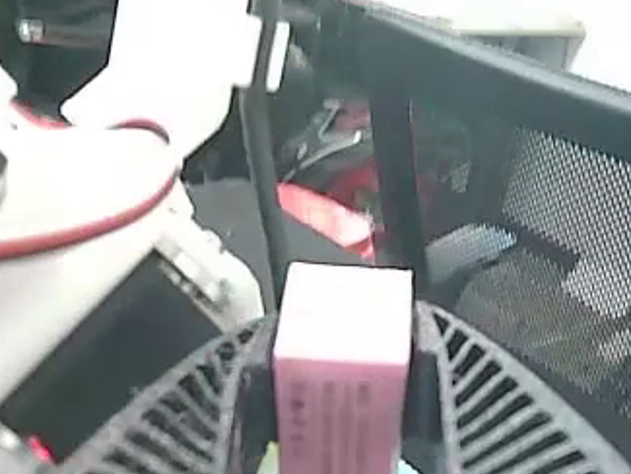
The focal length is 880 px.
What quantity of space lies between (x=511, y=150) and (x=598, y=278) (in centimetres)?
9.7

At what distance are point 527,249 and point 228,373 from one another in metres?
0.479

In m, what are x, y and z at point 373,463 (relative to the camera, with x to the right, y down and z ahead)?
(0.008, 0.032, 0.127)

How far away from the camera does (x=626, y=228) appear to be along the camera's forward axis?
0.499 metres

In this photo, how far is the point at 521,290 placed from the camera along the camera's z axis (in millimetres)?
589

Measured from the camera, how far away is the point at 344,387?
11.7 cm

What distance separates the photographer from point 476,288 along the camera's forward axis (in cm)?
61.7

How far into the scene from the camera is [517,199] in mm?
550

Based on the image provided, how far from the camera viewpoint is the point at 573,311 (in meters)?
0.565

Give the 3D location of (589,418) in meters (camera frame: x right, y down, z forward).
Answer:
(0.163, 0.109, 0.522)

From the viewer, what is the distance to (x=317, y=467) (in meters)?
0.128

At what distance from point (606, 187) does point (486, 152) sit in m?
0.083

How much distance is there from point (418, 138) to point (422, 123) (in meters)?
0.015

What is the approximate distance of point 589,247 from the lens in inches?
20.85

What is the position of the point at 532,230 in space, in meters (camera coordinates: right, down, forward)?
(0.139, -0.004, 0.556)

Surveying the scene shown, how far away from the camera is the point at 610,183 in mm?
489

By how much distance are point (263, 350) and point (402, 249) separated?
53.5 cm
